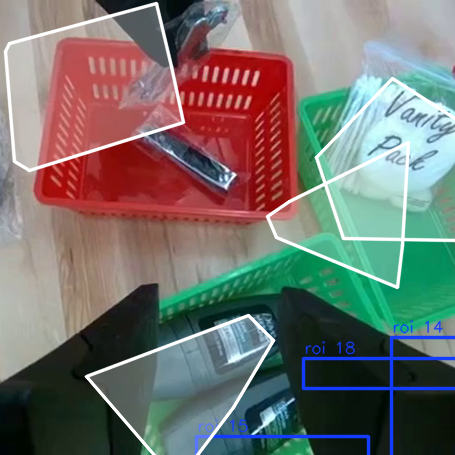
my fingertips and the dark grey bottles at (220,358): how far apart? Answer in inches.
About 5.2 in
